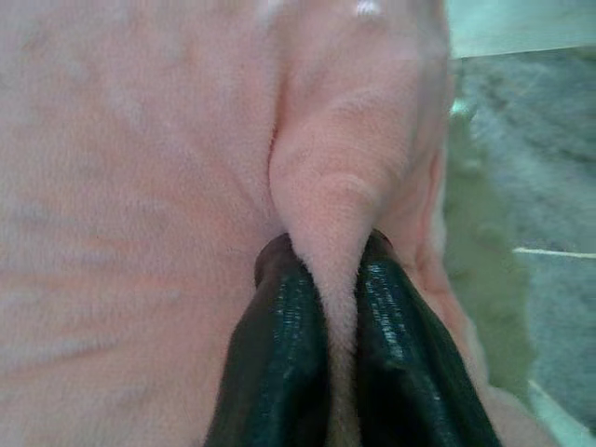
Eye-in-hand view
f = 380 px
how far apart pixel 170,188 and pixel 215,277
I need it in centimetres.
=> ~2.8 centimetres
distance camera pixel 299,277
I need it in centimetres.
=> Estimated at 6.6 centimetres.
Which sits further from the lens, pixel 170,188 or pixel 325,185?
=> The farther one is pixel 170,188.
how far pixel 376,195 from pixel 334,144
I need it in centimetres.
=> Approximately 1.6 centimetres.
Please tell me the depth of pixel 376,195 as seen from the camera. I need it in centimetres.
=> That's 7.9 centimetres.
Depth reading at pixel 334,144 (centimetres)?
=> 8.6 centimetres, roughly.
